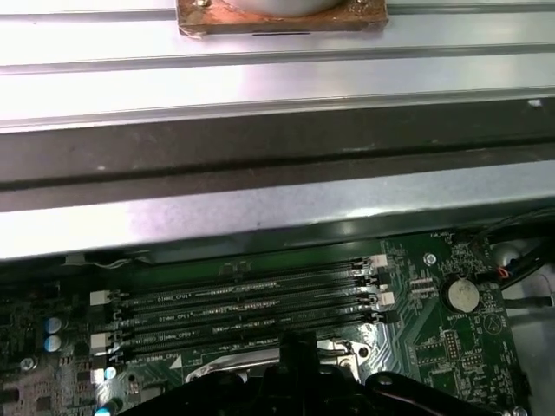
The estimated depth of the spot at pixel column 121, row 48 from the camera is 24 cm.
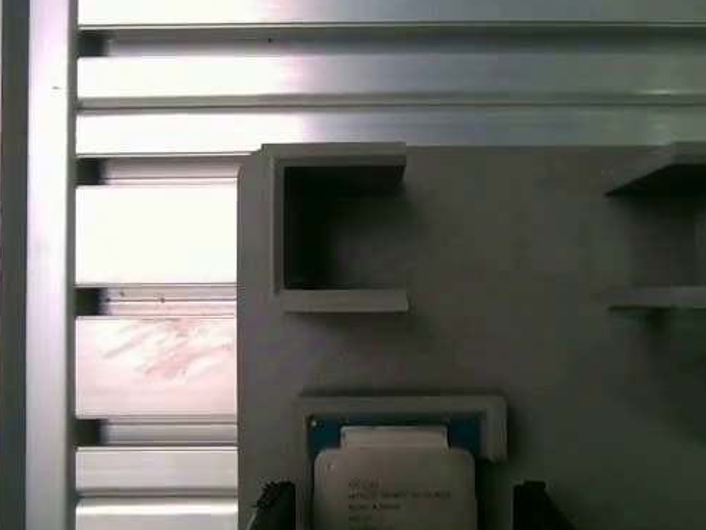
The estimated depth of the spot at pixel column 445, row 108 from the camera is 18 cm.
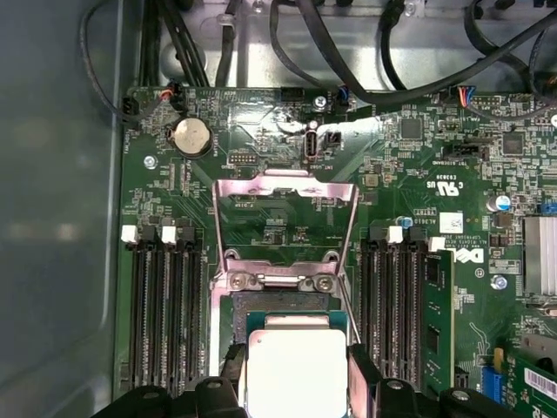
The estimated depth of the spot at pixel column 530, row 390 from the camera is 16 cm.
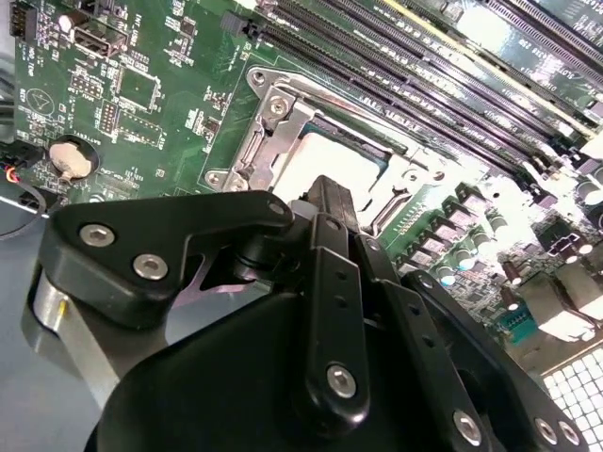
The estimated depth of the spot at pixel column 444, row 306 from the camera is 11 cm.
